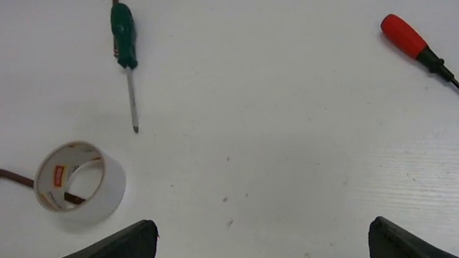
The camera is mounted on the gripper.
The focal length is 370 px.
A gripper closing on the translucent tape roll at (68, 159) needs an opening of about 9.6 cm.
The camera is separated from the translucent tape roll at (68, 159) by 43.5 cm.
